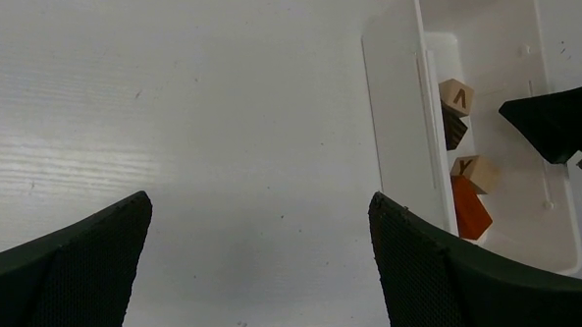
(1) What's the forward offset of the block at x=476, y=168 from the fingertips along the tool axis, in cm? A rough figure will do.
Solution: about 15 cm
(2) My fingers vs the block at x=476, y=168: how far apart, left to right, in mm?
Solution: right 208 mm
